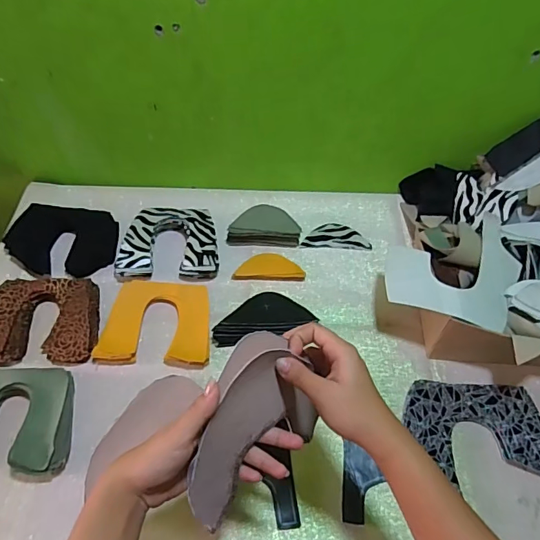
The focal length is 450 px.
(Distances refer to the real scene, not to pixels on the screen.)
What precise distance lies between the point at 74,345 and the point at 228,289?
238mm

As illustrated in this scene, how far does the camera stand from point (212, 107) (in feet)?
2.331

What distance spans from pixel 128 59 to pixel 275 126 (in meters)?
0.237

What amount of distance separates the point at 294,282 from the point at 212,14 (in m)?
0.398

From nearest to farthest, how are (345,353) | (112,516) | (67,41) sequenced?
(112,516), (345,353), (67,41)

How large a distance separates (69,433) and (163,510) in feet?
0.498

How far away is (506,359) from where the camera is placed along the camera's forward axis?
54.9 cm

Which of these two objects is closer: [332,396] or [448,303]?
[332,396]

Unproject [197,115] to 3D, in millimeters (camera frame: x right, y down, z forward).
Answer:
(-117, -248, 728)

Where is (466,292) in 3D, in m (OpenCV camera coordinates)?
(0.255, 0.030, 0.586)

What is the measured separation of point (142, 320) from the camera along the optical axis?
674 millimetres

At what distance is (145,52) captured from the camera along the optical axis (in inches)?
25.40

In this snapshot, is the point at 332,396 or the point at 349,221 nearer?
the point at 332,396

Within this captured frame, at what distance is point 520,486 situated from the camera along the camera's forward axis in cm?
54.8

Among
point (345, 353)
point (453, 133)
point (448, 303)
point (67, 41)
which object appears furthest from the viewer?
point (453, 133)

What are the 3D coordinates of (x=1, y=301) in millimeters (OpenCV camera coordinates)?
(-394, 46, 662)

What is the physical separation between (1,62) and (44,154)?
0.168 meters

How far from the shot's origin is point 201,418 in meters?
0.345

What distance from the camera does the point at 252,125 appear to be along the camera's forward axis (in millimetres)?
730

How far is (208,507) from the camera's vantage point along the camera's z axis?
1.302 ft

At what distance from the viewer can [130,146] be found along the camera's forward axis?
789mm

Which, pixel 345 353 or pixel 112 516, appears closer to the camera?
pixel 112 516

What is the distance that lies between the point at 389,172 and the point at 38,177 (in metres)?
0.653
